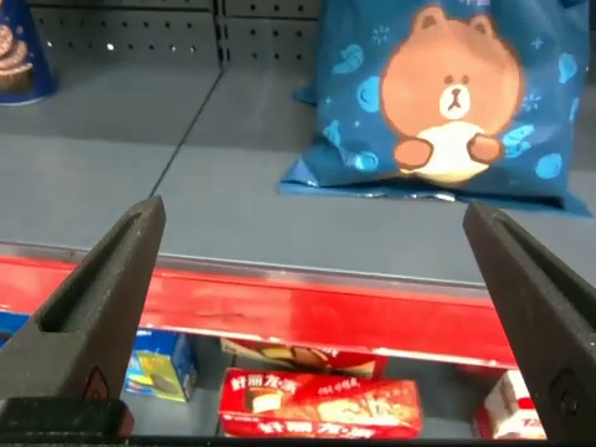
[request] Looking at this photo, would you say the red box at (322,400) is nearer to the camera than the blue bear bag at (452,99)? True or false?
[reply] False.
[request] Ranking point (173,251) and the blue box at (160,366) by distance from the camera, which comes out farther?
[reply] blue box at (160,366)
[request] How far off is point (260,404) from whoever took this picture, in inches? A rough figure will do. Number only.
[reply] 20
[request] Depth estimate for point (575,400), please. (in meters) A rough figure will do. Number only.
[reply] 0.08
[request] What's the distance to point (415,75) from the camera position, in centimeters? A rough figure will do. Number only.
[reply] 26
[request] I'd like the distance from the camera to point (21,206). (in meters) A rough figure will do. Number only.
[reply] 0.29
